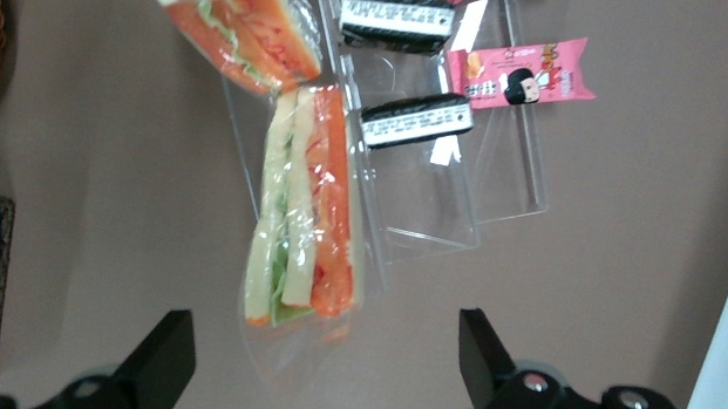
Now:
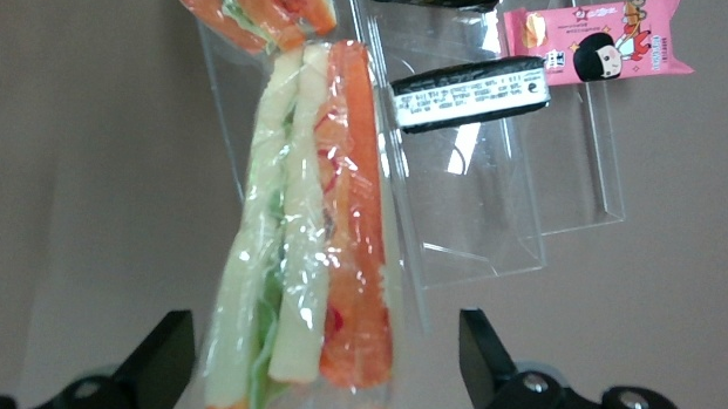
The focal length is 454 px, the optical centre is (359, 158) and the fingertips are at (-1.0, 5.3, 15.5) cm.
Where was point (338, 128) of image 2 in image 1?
[322, 152]
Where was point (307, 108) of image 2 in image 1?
[301, 138]
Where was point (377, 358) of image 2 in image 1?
[344, 292]
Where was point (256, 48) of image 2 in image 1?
[264, 92]
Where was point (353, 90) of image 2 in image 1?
[332, 126]
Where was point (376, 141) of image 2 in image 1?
[346, 160]
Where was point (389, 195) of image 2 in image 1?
[357, 193]
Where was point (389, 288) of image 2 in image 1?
[353, 254]
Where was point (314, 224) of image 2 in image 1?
[306, 215]
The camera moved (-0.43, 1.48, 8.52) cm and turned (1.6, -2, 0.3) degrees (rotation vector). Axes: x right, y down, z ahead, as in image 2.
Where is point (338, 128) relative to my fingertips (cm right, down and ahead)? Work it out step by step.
In image 1: (322, 152)
Lens distortion: small
Without the rotation = (322, 152) rotated by (-1.6, 2, -0.3) degrees = (338, 165)
Parallax in y = 165 − 128 = 37 px
Pixels from centre = 165 − 158 = 7 px
Depth = (focal length × move down − pixels from centre × move ahead) / parallax = (454 × 1.48 − 7 × 8.52) / 37 = (671.92 − 59.64) / 37 = 612.28 / 37 = 16.5 cm
Right of the camera = (x − centre x) × depth / focal length = (338 − 359) × 16.5 / 454 = -0.8 cm
Down from the camera = (y − centre y) × depth / focal length = (128 − 158) × 16.5 / 454 = -1.1 cm
Offset = (right, down, depth) − fingertips = (-0.8, -1.1, 16.5) − (-1.0, 5.3, 15.5) = (0.2, -6.4, 1.0) cm
Would the fingertips close on that exact spot? no
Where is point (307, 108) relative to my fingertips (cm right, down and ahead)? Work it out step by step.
In image 1: (301, 138)
Lens distortion: small
Without the rotation = (301, 138) rotated by (-1.6, 2, -0.3) degrees = (317, 151)
Parallax in y = 151 − 108 = 43 px
Pixels from centre = 151 − 158 = -7 px
Depth = (focal length × move down − pixels from centre × move ahead) / parallax = (454 × 1.48 − (-7) × 8.52) / 43 = (671.92 − (-59.64)) / 43 = 731.56 / 43 = 17.0 cm
Right of the camera = (x − centre x) × depth / focal length = (307 − 359) × 17.0 / 454 = -1.9 cm
Down from the camera = (y − centre y) × depth / focal length = (108 − 158) × 17.0 / 454 = -1.9 cm
Offset = (right, down, depth) − fingertips = (-1.9, -1.9, 17.0) − (-1.0, 5.3, 15.5) = (-0.9, -7.2, 1.5) cm
Would the fingertips close on that exact spot? no
